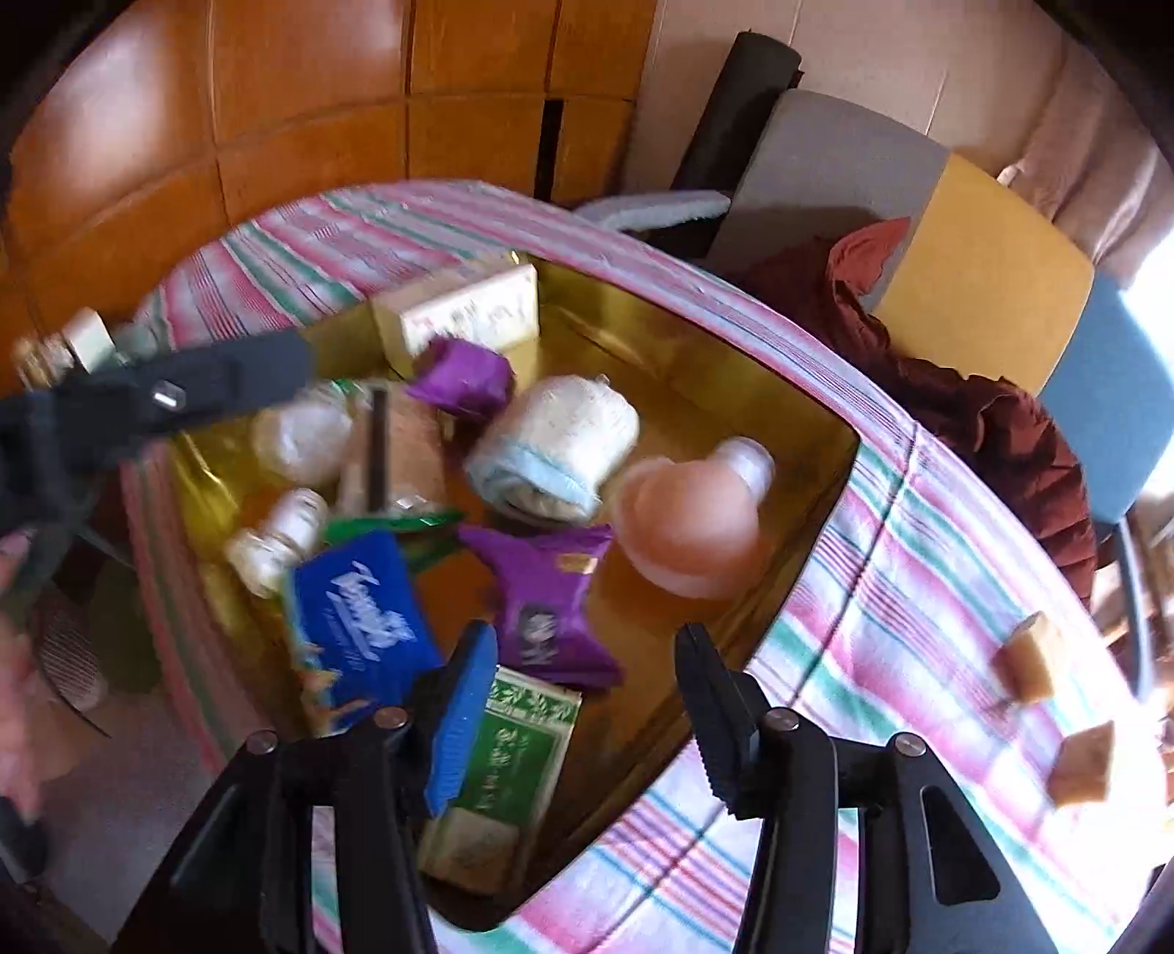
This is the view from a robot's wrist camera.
[request] Does the peach bottle measure less than 46 millimeters from side to side? Return a boolean.
[reply] False
[request] quick check: the gold tin or the blue Tempo tissue pack closer to cam?
[reply] The blue Tempo tissue pack.
[request] Which is the more faraway one, the green essential-oil box or the peach bottle?
[reply] The peach bottle.
[request] In the actual world, the peach bottle located at (x=690, y=514) is how far from the green essential-oil box located at (x=507, y=762)? In millimeters, please.
[reply] Around 115 millimeters.
[request] Checking: how far is the purple packet from my camera right now? In millimeters, please.
[reply] Around 147 millimeters.
